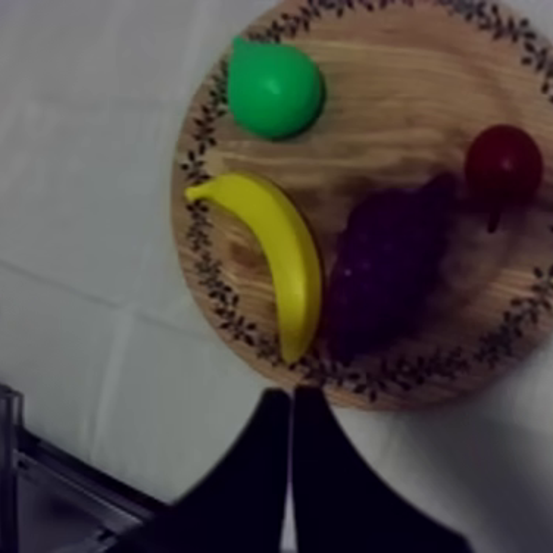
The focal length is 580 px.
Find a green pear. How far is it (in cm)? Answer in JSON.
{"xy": [275, 87], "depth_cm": 35.1}
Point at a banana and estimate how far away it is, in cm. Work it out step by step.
Location: (269, 253)
Endpoints: (224, 173), (315, 326)
Span in the image = sqrt((315 - 224)**2 + (326 - 173)**2) = 178 px
Actual span ~ 12.1 cm
Distance from the camera = focal length * actual span / span in the image = 580 * 12.1 / 178 = 39.4 cm
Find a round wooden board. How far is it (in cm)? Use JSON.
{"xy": [390, 87], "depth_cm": 37.7}
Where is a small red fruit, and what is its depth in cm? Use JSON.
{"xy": [505, 159], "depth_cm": 31.1}
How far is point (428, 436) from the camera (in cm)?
36.5
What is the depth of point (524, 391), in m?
0.346
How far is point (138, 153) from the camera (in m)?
0.445
